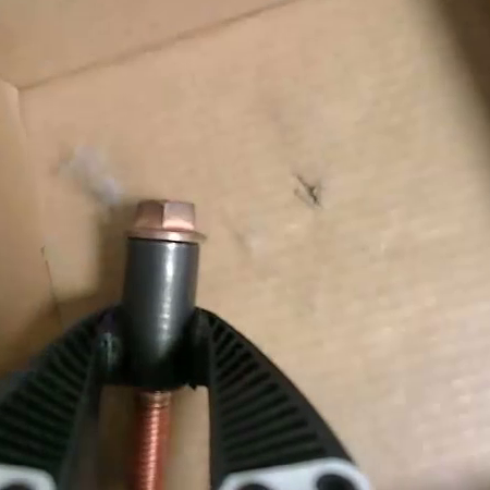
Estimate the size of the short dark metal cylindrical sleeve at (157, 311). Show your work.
Actual size ≈ 3.5 cm
Edge pixels: (150, 389), (164, 241)
Size in the image = √((164 - 150)² + (389 - 241)²) = 149 px
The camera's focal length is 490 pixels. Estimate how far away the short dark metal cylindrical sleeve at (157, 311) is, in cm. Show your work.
Distance from the camera = focal length · actual size / size in the image = 490 · 3.5 / 149 = 11.5 cm
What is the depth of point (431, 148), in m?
0.144
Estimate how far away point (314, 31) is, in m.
0.154
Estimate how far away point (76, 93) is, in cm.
16.0
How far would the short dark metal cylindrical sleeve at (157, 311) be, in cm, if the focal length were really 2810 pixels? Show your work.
Distance from the camera = focal length · actual size / size in the image = 2810 · 3.5 / 149 = 66.0 cm
